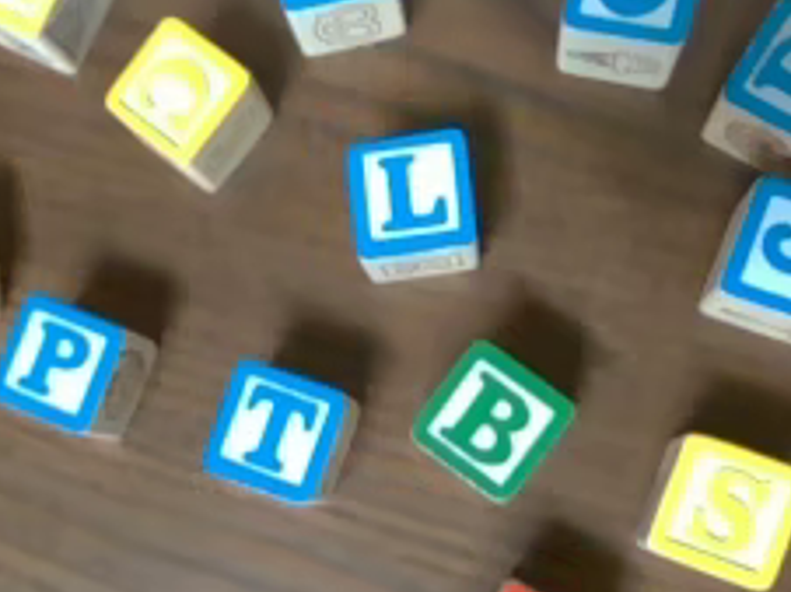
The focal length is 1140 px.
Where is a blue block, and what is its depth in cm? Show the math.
Location: (281, 422)
Opposite edges: (222, 413), (340, 457)
Span in the image = sqrt((340 - 222)**2 + (457 - 413)**2) = 126 px
Actual span ~ 3.2 cm
Distance = focal length * actual span / span in the image = 1140 * 3.2 / 126 = 29.0 cm
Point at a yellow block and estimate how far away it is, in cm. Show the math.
Location: (726, 520)
Opposite edges: (666, 488), (790, 535)
Span in the image = sqrt((790 - 666)**2 + (535 - 488)**2) = 133 px
Actual span ~ 3.0 cm
Distance = focal length * actual span / span in the image = 1140 * 3.0 / 133 = 25.7 cm
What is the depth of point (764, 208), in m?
0.268
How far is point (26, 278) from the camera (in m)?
0.335
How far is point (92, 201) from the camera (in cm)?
33.2
